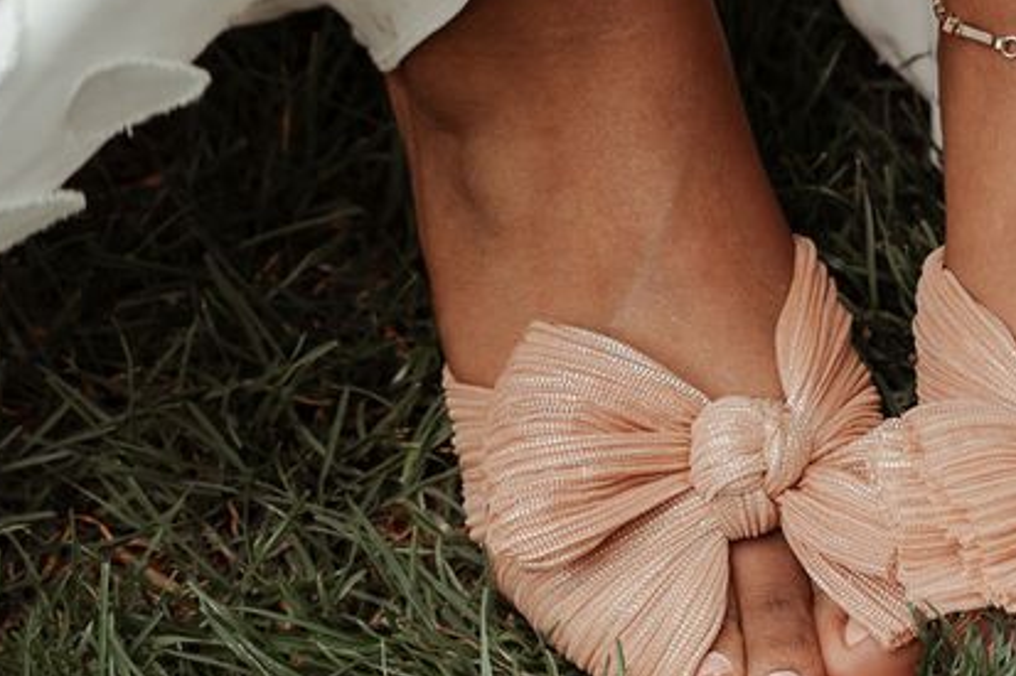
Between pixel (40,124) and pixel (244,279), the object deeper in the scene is pixel (244,279).
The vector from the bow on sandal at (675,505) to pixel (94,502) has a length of 6 in.
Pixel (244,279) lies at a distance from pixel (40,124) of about 7 in.
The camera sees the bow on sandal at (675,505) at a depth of 34 in.
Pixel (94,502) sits 36 in from the camera.
